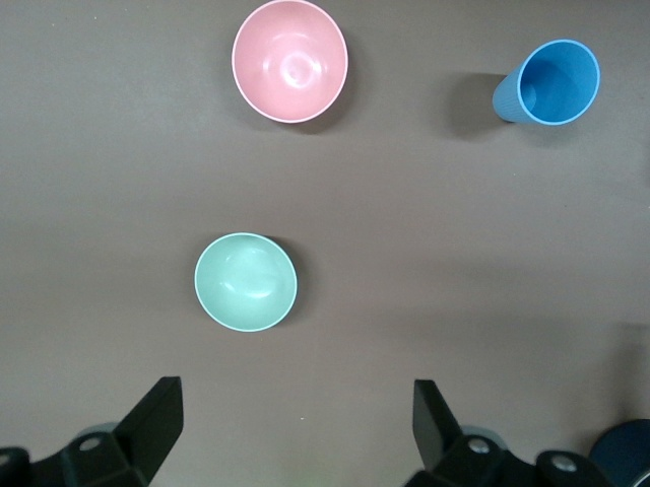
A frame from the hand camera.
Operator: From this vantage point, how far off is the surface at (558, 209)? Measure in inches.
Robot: Around 20.8 inches
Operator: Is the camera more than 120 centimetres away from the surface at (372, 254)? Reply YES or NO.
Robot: NO
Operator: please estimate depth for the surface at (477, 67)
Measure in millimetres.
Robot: Around 495 millimetres
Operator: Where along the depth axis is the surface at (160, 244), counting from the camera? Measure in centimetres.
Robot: Around 56.1 centimetres
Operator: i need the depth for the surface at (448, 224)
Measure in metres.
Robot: Around 0.538 metres
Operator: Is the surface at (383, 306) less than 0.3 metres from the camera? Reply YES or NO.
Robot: NO
